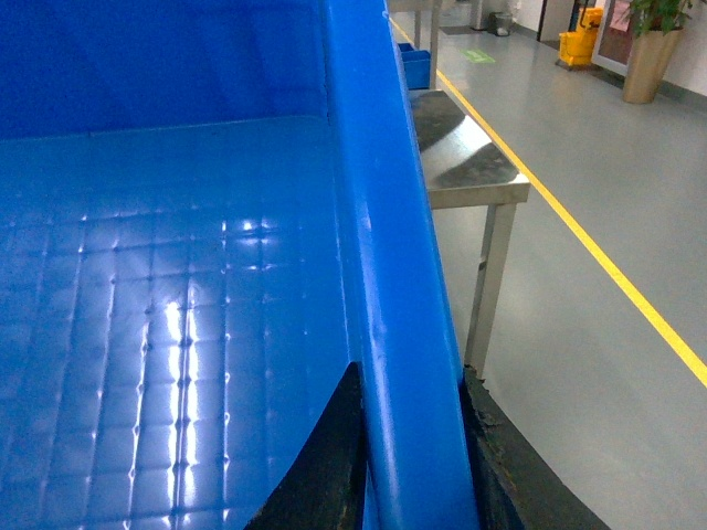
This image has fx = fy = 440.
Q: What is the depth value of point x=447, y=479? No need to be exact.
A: 7 centimeters.
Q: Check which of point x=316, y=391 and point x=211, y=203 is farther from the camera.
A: Point x=211, y=203.
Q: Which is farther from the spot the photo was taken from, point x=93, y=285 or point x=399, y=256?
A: Point x=93, y=285.
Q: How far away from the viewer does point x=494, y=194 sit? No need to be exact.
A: 81 centimeters.
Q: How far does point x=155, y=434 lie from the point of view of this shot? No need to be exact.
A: 22 centimeters.
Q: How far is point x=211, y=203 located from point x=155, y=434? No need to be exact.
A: 13 centimeters.
